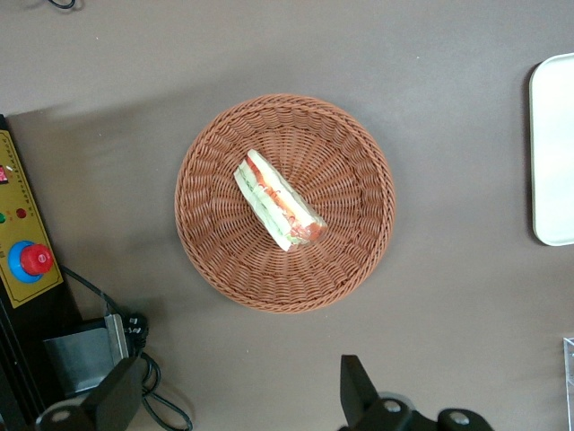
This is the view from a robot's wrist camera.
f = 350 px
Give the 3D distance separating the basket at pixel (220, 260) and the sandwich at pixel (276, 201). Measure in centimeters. ~13.1cm
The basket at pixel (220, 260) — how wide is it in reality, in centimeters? ~29.5cm
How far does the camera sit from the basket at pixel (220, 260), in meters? ~0.501m
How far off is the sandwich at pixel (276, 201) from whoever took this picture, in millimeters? ~442mm
